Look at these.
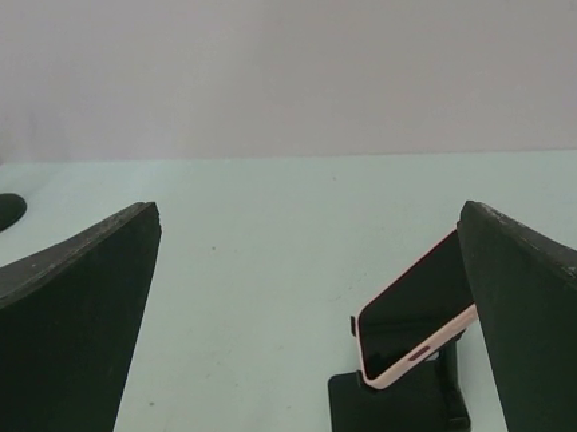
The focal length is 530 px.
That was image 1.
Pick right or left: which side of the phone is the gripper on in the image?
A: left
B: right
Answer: A
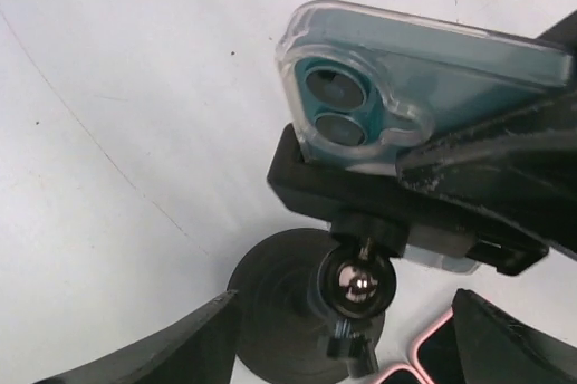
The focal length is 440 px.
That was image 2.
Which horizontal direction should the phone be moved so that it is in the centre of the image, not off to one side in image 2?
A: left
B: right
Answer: A
